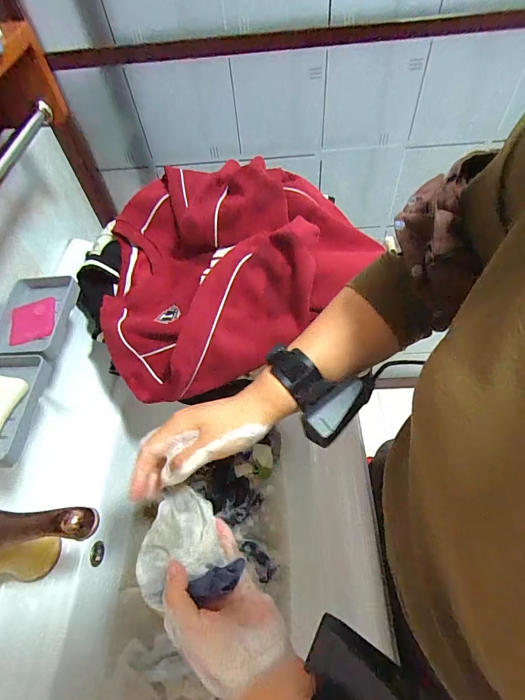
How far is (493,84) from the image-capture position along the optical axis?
0.64 metres

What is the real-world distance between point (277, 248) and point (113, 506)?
0.44m

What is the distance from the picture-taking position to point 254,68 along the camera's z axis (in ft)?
2.05

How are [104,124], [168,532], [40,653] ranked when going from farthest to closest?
[104,124] → [40,653] → [168,532]

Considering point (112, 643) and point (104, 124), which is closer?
point (112, 643)

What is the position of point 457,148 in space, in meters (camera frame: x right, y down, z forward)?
(0.380, -0.392, 0.725)

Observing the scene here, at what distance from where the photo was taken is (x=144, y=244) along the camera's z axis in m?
0.60

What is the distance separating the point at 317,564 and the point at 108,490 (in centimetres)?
32.8

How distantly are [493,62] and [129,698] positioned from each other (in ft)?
3.48

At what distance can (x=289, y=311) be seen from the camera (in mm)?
505

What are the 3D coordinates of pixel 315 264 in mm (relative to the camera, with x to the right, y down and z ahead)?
(72, -118, 511)

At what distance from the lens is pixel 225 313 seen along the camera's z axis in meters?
0.49

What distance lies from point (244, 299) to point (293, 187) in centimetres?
22.2

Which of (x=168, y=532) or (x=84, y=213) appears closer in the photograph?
(x=168, y=532)

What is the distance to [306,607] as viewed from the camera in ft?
1.63

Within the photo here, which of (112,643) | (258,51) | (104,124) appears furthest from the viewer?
(104,124)

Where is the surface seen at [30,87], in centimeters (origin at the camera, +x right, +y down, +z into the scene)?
(-30.1, -34.1, 48.5)

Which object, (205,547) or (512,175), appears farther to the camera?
(205,547)

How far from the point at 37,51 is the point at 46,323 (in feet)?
1.08

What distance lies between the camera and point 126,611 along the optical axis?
0.51 meters

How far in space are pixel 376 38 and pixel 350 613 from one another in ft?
2.72

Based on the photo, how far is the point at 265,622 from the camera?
11.25 inches

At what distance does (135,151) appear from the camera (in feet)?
2.42
